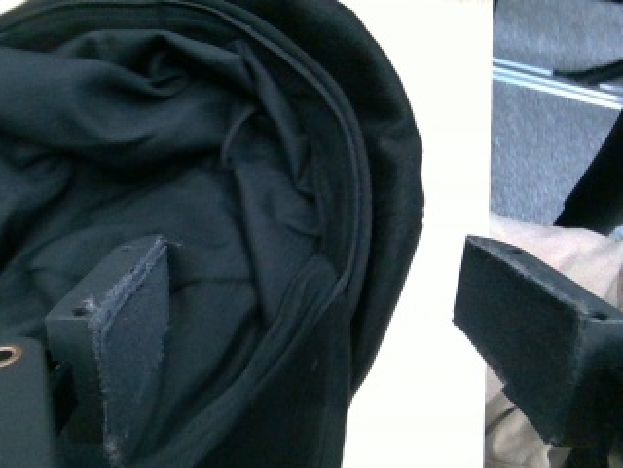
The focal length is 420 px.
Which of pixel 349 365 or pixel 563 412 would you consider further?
pixel 349 365

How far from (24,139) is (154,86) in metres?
0.06

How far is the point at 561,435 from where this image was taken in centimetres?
7.4

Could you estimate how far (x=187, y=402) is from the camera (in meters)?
0.15

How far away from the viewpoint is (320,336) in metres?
0.15

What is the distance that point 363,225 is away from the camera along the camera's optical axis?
0.16 metres

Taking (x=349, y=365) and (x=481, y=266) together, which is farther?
(x=349, y=365)

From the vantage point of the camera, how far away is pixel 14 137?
172 mm

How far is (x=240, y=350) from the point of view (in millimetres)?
164

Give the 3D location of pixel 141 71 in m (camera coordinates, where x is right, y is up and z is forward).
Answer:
(-0.077, 0.074, 0.185)

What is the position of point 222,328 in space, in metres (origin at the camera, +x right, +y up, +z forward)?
(-0.035, -0.037, 0.162)

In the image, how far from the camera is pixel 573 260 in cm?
33.3

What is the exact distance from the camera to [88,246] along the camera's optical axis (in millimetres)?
172

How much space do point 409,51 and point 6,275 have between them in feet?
0.88

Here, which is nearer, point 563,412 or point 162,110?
point 563,412

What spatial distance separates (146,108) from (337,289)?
11.5cm

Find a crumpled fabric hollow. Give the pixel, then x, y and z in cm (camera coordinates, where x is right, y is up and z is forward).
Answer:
[135,176], at (-8.0, 2.6, 18.5)

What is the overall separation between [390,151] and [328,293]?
61 mm
